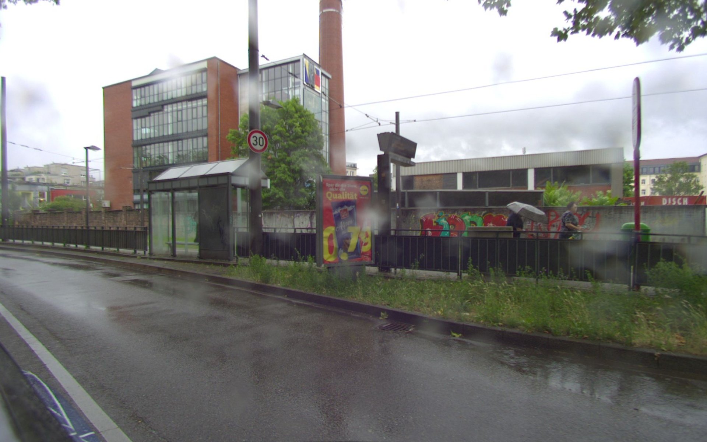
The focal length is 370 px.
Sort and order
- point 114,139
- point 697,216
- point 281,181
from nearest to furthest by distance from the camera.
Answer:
point 697,216
point 281,181
point 114,139

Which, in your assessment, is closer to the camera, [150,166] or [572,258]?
[572,258]

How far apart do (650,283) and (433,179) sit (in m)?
18.4

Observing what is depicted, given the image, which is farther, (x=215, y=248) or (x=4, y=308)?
(x=215, y=248)

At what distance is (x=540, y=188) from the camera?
18.3 m

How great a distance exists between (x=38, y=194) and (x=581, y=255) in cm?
8100

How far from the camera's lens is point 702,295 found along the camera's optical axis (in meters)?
4.52

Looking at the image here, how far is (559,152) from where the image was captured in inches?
821

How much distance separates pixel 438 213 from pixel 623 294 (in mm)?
12179

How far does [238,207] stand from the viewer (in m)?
11.2

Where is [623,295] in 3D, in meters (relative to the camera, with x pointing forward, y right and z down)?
(5.77, 4.33, 1.16)

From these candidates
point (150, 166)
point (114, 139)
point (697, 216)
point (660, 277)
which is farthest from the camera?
point (114, 139)

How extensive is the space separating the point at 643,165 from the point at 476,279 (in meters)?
3.33

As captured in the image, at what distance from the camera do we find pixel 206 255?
37.4ft

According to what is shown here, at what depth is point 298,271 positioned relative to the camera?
785cm

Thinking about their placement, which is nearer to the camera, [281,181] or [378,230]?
[378,230]

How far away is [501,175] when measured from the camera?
2228cm

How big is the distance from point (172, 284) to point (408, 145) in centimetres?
666

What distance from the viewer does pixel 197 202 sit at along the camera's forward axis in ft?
37.3

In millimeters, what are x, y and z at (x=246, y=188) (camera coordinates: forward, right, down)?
(11388, -3145, -933)

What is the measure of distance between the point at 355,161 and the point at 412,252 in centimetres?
228

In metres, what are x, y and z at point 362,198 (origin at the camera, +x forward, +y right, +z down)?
(7.90, 0.32, -0.45)

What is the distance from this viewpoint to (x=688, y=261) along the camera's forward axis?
19.0ft
